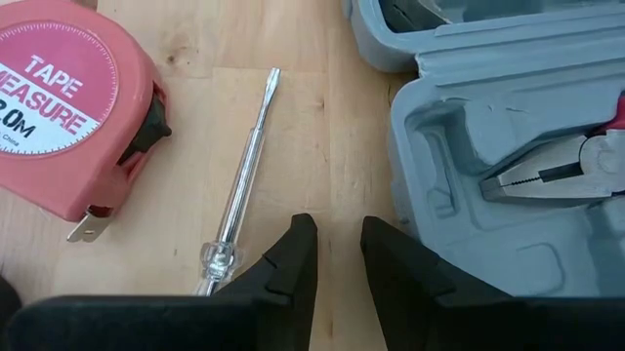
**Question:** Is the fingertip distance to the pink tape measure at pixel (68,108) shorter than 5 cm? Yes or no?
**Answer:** No.

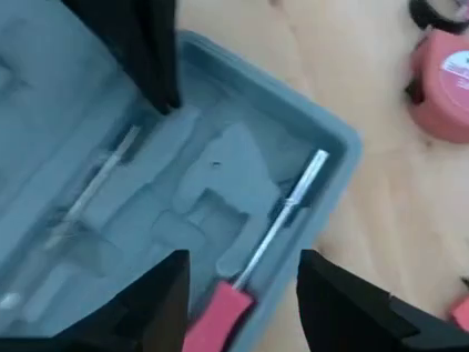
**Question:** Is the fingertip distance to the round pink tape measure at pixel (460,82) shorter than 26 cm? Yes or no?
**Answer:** Yes.

